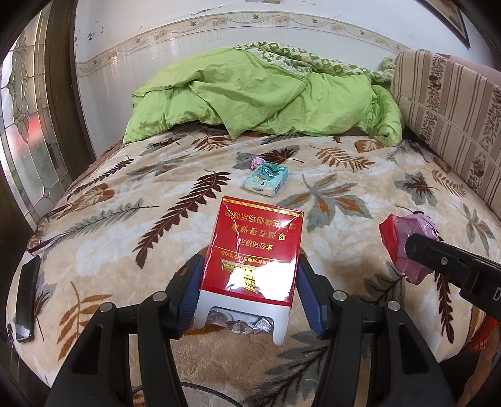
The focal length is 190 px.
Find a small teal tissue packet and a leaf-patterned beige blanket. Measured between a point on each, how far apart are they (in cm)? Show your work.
Small teal tissue packet: pixel (266, 177), depth ~ 32.1 cm
Leaf-patterned beige blanket: pixel (125, 225), depth ~ 25.2 cm
Offset across the image ~ 23.4 cm
Depth offset = 32.1 - 25.2 = 6.9 cm
Total distance = sqrt(offset across the image**2 + depth offset**2) = sqrt(23.4**2 + 6.9**2) = 24.4 cm
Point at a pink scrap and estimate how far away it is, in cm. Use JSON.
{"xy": [257, 161], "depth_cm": 36.5}
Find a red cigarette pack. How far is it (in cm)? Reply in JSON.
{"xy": [255, 250], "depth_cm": 10.9}
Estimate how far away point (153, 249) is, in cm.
21.3
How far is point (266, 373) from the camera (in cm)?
10.6
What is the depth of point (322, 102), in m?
0.562
